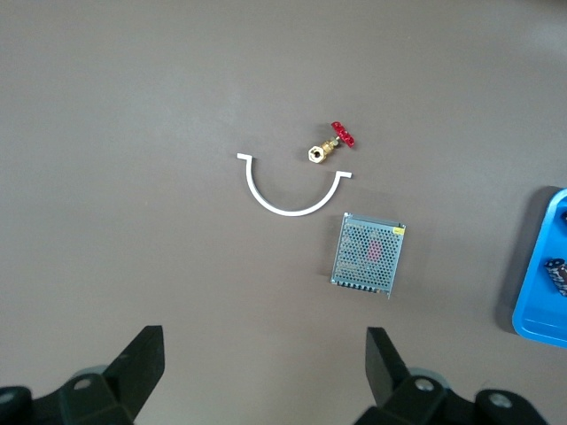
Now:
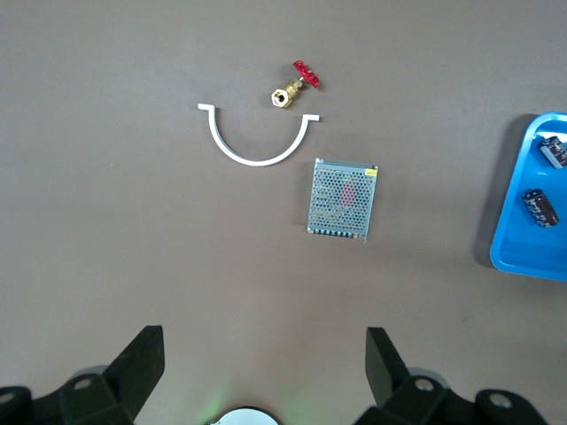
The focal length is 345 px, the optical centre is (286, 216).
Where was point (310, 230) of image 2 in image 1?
[334, 282]
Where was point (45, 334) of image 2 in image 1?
[54, 366]
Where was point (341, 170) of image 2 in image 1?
[370, 226]
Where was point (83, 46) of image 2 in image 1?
[135, 92]
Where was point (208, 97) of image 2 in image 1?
[246, 147]
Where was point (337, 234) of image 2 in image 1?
[361, 288]
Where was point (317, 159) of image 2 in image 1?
[346, 214]
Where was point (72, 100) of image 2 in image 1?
[116, 140]
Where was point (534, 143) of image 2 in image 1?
[558, 214]
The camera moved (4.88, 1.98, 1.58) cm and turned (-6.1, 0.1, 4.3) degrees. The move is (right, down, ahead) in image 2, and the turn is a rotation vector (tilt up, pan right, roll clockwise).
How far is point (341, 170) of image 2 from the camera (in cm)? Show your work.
In image 1: (370, 226)
Lens distortion: small
Without the rotation = (370, 226) rotated by (6.1, -0.1, -4.3) degrees = (369, 183)
Disparity in x = 369 - 341 = 28 px
Pixels from centre = 369 - 286 = 83 px
Depth = (focal length · move right - pixels from centre · move ahead) / disparity = (345 · 4.88 - 83 · 1.58) / 28 = (1683.6 - 131.14) / 28 = 1552.46 / 28 = 55.4 cm
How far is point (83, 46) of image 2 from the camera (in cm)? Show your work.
In image 1: (135, 92)
Lens distortion: small
Without the rotation = (135, 92) rotated by (6.1, -0.1, -4.3) degrees = (117, 61)
Disparity in x = 117 - 83 = 34 px
Pixels from centre = 117 - 286 = -169 px
Depth = (focal length · move right - pixels from centre · move ahead) / disparity = (345 · 4.88 - (-169) · 1.58) / 34 = (1683.6 - (-267.02)) / 34 = 1950.62 / 34 = 57.4 cm
